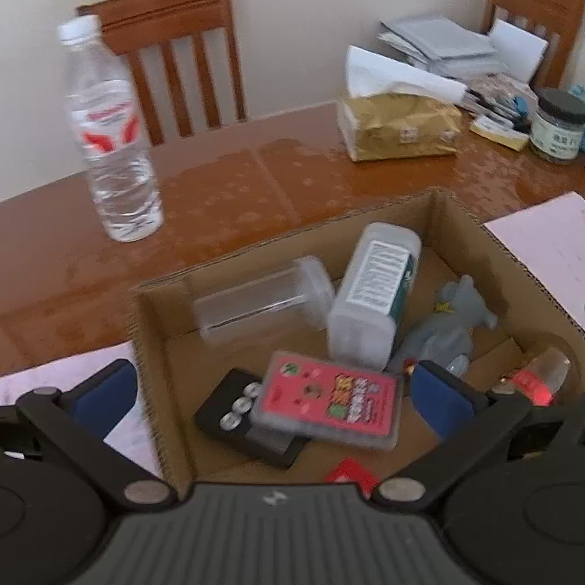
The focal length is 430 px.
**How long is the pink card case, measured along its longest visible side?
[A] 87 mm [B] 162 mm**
[A]

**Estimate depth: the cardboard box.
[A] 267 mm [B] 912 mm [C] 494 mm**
[A]

